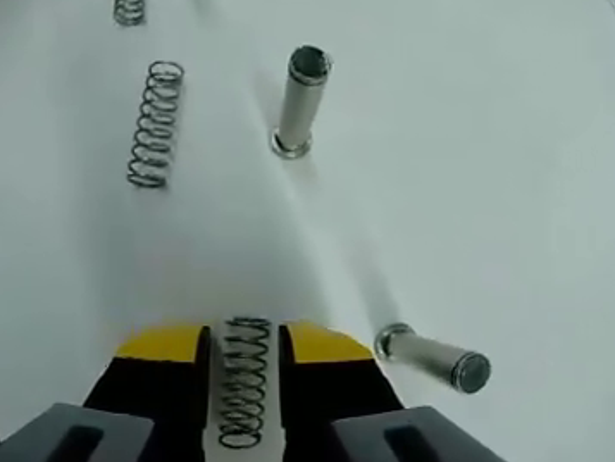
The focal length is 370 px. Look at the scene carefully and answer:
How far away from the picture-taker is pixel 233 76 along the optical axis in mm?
145

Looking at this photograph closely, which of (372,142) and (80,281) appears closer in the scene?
(80,281)

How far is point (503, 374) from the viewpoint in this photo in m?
0.15

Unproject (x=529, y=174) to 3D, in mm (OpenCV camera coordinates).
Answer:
(117, -23, 163)

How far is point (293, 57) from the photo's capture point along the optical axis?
9.0 cm

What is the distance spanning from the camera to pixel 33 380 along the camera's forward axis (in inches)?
4.45

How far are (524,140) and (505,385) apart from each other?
120 millimetres

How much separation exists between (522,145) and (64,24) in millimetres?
250

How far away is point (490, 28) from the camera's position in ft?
0.58

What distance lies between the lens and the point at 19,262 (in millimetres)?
119

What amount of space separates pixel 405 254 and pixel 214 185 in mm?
81

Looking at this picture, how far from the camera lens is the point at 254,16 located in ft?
0.50

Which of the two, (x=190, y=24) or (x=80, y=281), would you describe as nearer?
(x=80, y=281)

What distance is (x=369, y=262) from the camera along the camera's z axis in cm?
14.3

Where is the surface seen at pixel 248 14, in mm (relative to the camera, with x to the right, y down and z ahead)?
(-25, -103, 152)

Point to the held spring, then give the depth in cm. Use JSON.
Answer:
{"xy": [247, 407], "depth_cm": 12.7}

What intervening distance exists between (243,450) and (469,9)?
0.25 metres
